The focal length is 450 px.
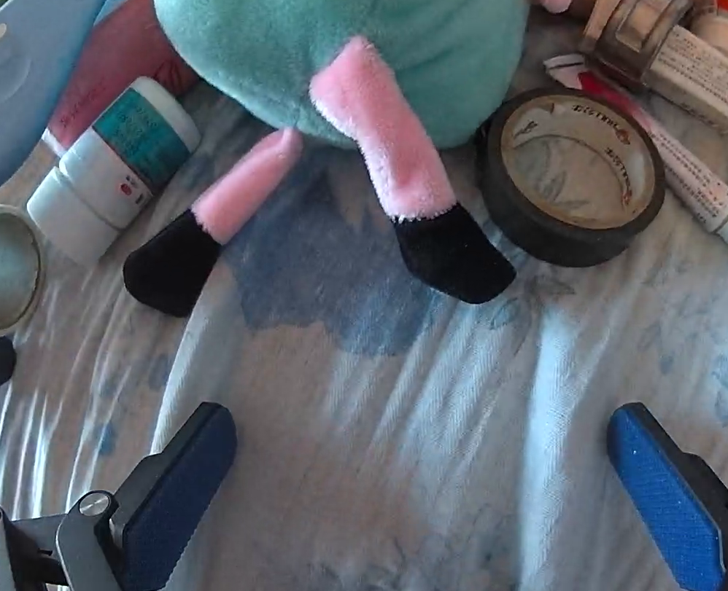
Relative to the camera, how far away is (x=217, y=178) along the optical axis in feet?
0.459

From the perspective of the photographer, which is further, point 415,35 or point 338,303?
point 338,303

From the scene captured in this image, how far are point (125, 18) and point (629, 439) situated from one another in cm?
18.8

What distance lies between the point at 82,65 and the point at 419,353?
134 mm

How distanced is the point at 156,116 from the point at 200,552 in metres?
0.129

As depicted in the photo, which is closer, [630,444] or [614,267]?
[630,444]

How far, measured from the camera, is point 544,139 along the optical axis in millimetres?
124

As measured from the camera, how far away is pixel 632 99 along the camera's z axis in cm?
12.8

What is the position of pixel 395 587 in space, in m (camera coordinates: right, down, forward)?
(0.006, 0.076, 0.099)

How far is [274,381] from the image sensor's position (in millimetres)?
118

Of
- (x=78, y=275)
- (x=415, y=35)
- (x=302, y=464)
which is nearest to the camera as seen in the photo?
(x=415, y=35)

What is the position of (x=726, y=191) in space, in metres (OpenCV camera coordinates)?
(0.114, -0.032, 0.106)

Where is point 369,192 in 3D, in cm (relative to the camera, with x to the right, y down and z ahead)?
(0.1, -3.0, 13.1)

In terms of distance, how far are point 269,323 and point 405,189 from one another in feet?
0.179

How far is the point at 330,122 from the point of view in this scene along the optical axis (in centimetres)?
9.4

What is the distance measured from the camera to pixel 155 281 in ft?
0.398

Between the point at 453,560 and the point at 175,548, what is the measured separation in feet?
0.219

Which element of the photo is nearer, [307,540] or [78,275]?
[307,540]

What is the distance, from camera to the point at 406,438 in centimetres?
11.0

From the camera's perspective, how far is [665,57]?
0.114 metres

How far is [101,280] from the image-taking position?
5.31 inches

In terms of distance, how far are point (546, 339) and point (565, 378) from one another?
12mm

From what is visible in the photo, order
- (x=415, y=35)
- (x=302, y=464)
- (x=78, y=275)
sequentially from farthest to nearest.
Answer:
(x=78, y=275) → (x=302, y=464) → (x=415, y=35)
